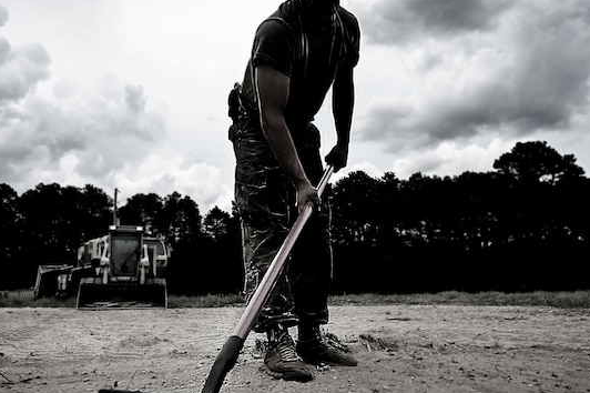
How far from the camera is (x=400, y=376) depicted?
2.05 metres

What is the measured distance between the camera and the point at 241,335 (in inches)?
66.9

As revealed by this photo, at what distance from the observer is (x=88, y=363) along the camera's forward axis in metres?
2.62

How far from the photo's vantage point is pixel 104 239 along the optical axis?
1656 centimetres

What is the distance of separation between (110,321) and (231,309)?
294 cm

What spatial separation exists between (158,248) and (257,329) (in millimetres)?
19468

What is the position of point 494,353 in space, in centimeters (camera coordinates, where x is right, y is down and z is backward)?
(119, 94, -261)

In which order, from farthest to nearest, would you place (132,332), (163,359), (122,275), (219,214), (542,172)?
(219,214)
(542,172)
(122,275)
(132,332)
(163,359)

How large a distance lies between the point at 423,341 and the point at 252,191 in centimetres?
169

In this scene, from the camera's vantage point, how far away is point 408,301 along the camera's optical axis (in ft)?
28.8

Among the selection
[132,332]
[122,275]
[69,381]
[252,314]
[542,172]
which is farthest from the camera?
[542,172]

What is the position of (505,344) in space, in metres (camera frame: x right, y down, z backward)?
(1.41, 0.99, -2.93)

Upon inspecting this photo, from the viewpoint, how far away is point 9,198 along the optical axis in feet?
213

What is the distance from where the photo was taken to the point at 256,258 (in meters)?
2.44

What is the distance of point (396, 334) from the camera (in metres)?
3.54

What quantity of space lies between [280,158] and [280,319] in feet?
2.77

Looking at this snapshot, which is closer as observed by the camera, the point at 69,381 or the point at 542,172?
the point at 69,381

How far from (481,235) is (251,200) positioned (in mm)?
49427

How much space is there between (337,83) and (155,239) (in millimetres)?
18943

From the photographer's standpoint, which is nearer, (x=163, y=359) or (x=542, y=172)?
(x=163, y=359)

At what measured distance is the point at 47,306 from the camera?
40.1 feet

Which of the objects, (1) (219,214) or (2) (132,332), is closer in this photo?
(2) (132,332)

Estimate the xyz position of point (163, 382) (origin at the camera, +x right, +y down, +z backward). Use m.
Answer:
(-0.63, 0.89, -2.08)
